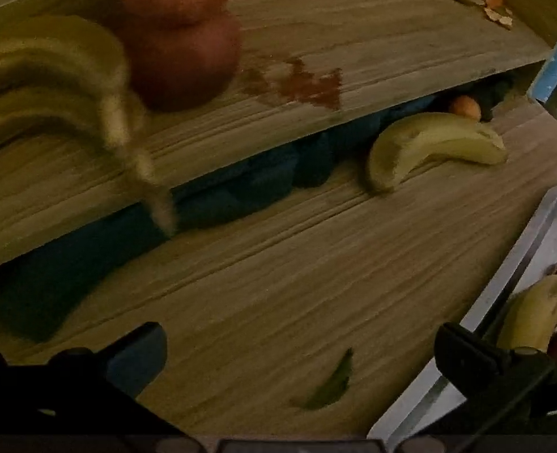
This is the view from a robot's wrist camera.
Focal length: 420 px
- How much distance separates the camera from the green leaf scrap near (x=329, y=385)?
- 22.5 cm
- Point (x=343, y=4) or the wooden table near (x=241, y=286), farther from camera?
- point (x=343, y=4)
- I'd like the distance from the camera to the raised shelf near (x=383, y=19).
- 29.6 cm
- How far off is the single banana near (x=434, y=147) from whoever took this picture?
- 29.8 cm
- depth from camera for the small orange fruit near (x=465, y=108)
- 31.6 cm
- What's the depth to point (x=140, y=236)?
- 23.3 cm
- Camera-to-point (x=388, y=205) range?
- 29.1 cm
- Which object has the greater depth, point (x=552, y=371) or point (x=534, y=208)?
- point (x=534, y=208)
